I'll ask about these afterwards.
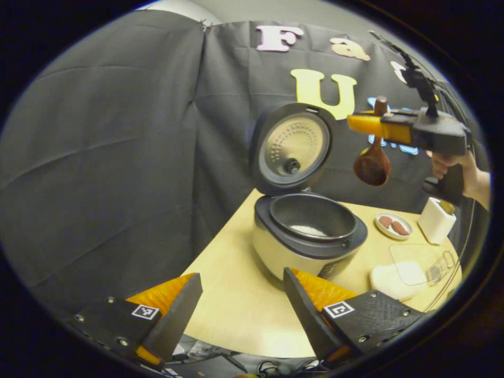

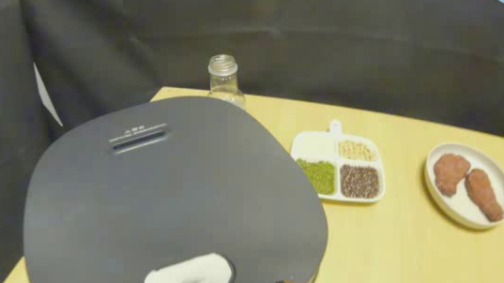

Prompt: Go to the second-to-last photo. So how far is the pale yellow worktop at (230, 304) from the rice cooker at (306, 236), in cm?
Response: about 23.2 cm

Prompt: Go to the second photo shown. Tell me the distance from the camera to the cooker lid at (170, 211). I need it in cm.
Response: about 18.4 cm

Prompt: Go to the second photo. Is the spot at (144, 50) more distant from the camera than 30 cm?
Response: yes

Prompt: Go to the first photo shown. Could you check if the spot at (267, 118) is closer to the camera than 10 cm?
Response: no

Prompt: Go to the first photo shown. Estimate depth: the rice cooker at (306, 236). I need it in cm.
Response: about 29.1 cm

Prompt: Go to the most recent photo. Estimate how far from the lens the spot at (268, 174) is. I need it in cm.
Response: about 20.7 cm

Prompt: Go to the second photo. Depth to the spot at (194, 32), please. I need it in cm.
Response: about 62.2 cm

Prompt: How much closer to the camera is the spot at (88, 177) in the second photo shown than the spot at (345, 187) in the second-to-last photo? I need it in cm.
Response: 59.8 cm

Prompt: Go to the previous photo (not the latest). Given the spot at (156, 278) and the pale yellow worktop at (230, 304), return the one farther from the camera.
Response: the spot at (156, 278)

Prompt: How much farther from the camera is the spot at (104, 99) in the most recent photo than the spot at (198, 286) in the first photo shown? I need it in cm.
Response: 64.3 cm

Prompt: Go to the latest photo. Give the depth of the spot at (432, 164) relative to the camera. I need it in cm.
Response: about 50.4 cm

